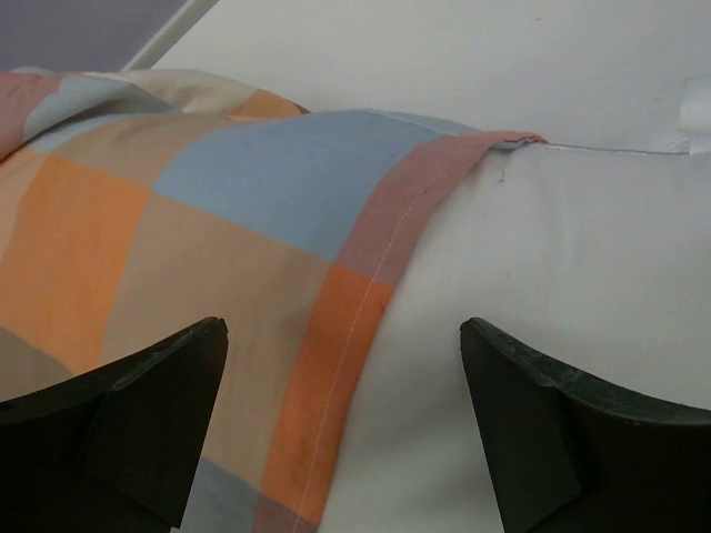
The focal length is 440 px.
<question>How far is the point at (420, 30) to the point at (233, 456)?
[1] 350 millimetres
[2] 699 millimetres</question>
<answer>1</answer>
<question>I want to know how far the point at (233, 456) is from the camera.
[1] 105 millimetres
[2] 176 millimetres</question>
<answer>2</answer>
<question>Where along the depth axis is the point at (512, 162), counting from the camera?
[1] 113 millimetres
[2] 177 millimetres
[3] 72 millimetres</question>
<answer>2</answer>
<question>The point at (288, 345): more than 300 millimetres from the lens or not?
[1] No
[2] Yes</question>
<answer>1</answer>
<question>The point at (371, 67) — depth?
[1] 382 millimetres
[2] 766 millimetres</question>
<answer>1</answer>
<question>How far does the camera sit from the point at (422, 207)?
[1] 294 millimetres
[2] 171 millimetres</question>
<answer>2</answer>
